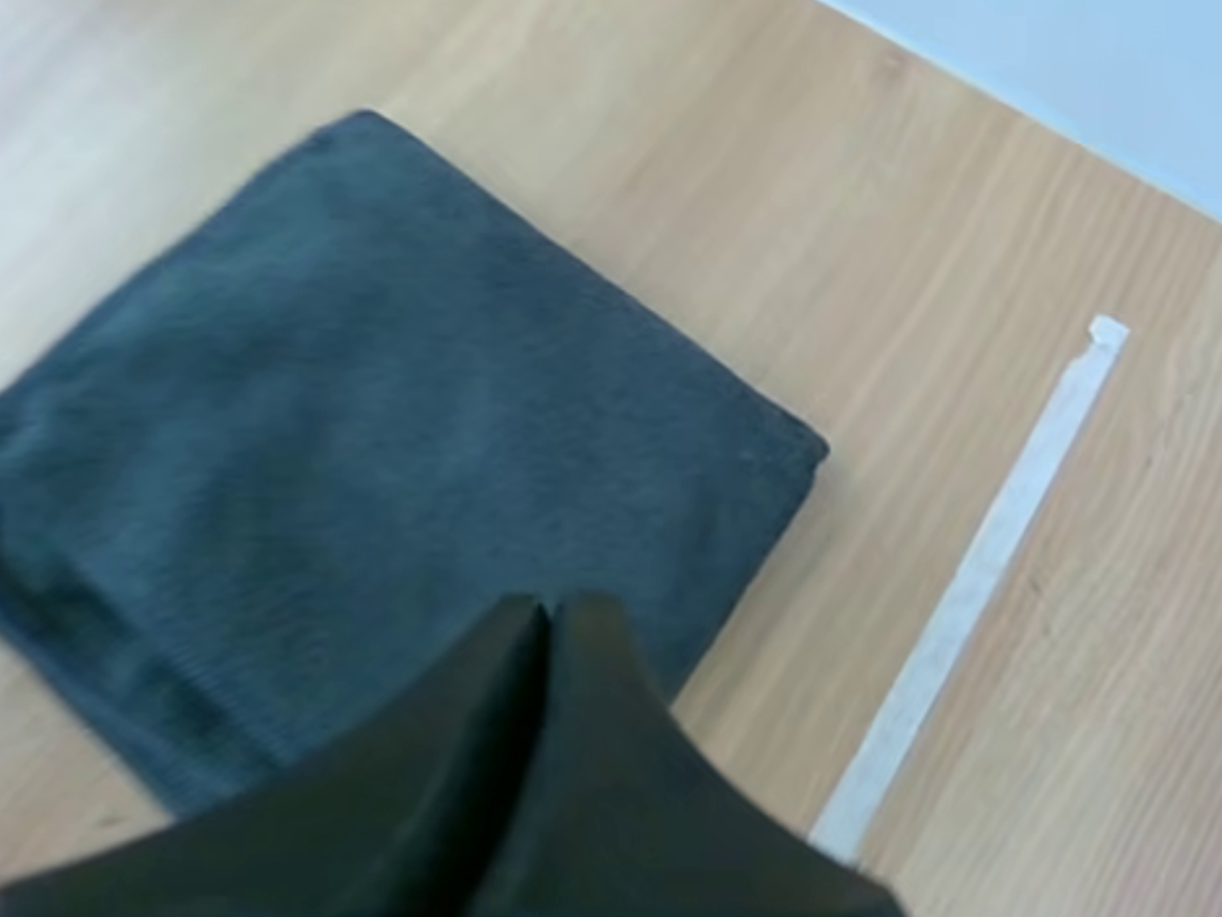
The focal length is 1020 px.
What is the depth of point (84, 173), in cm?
33.4
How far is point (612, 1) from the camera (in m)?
0.37
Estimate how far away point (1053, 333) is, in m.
0.33
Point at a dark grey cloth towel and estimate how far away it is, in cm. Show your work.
Location: (364, 416)
Edge pixels: (117, 748), (604, 280)
Apparent size = sqrt((604 - 117)^2 + (748 - 280)^2) = 675 px
Actual size: about 17.8 cm
Distance from the camera = focal length * actual size / apparent size = 1020 * 17.8 / 675 = 26.9 cm
